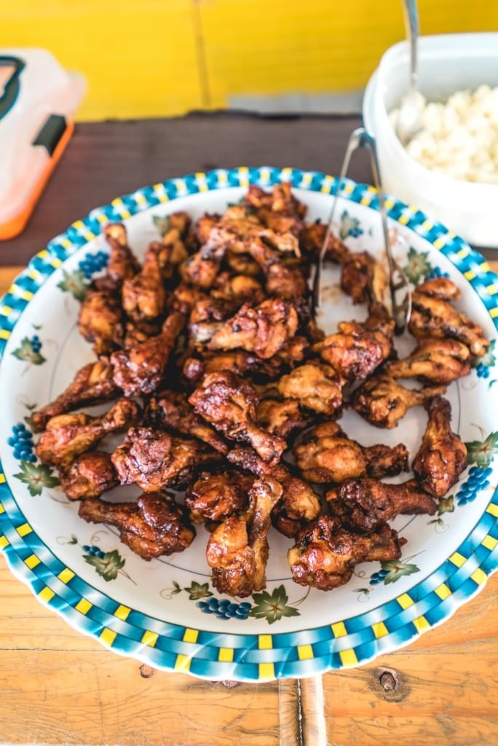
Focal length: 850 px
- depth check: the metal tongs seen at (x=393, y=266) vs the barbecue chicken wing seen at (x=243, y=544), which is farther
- the metal tongs
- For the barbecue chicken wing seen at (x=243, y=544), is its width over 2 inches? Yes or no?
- no
